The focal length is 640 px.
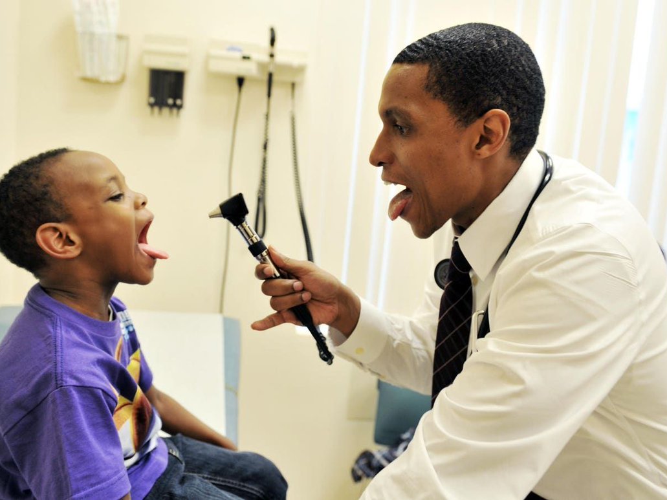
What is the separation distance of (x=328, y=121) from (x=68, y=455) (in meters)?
1.63

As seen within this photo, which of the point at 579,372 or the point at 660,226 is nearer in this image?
the point at 579,372

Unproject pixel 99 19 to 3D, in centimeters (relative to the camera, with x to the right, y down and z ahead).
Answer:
(-75, -74, 203)

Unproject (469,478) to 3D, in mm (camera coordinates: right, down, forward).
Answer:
(192, 325, 912)

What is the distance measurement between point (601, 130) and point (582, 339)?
68.1 inches

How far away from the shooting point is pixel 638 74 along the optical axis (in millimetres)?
2487

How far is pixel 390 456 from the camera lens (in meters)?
2.24

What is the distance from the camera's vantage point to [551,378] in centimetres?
92

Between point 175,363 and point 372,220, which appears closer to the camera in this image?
point 175,363

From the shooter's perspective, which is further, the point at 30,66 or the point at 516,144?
the point at 30,66

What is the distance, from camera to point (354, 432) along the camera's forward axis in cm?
251

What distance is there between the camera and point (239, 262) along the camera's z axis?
91.5 inches

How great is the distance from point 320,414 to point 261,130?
110cm

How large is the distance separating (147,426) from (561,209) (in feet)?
2.80

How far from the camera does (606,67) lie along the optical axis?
238 centimetres

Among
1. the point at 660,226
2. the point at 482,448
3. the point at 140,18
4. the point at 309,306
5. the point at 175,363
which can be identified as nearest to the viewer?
the point at 482,448

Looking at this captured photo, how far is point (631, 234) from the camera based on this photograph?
105 centimetres

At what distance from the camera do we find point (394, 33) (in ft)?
7.44

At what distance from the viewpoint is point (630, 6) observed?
2.36m

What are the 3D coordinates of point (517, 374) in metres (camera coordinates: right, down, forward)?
(0.26, 0.18, 0.92)

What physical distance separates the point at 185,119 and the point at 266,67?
34 cm

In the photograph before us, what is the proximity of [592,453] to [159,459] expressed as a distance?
778mm

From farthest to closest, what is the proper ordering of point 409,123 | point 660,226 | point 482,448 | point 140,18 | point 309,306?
point 660,226, point 140,18, point 309,306, point 409,123, point 482,448
